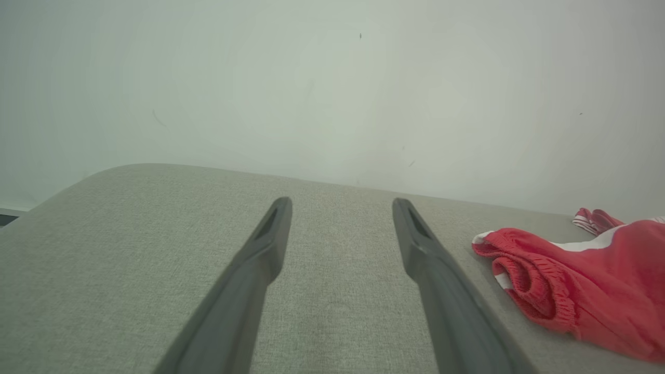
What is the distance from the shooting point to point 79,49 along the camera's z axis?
462 mm

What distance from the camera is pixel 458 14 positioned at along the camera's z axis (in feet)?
1.58

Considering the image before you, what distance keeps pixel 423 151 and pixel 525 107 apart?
0.26 m

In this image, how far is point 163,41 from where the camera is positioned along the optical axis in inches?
18.50

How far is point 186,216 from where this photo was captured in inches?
11.64

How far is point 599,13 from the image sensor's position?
48.2 cm

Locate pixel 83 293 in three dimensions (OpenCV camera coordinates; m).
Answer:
(-0.205, 0.080, 0.195)

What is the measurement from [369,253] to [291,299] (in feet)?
0.34

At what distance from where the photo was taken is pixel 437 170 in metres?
0.64

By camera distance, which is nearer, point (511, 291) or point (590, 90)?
point (511, 291)

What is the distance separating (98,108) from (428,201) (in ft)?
2.32

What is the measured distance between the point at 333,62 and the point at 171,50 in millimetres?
320

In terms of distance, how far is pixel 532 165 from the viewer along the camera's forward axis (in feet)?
2.12

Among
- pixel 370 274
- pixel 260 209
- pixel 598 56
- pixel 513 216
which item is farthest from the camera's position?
pixel 598 56

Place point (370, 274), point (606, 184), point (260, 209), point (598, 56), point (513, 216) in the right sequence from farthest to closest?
1. point (606, 184)
2. point (598, 56)
3. point (513, 216)
4. point (260, 209)
5. point (370, 274)

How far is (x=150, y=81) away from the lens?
0.50 m

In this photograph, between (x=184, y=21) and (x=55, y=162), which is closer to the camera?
(x=184, y=21)

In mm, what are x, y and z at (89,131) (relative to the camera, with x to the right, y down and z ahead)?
(-546, -148, 536)

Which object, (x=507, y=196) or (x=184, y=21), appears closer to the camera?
(x=184, y=21)

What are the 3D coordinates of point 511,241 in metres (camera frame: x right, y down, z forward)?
(0.197, 0.049, 0.271)

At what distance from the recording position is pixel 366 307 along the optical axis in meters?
0.22

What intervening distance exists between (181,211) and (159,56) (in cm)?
38.1

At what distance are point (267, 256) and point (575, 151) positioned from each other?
34.41 inches
